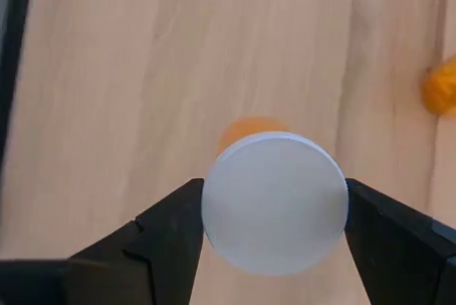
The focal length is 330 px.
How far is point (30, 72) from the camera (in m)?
0.269
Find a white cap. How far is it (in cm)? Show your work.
Pixel: (275, 191)
Edge pixels: (275, 132), (275, 275)
Span in pixels = 275 − 132 = 143 px
Real span ≈ 4.4 cm
Depth = focal length × real span / span in pixels = 330 × 4.4 / 143 = 10.2 cm
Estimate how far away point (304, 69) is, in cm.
24.7
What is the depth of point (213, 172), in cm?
9.4
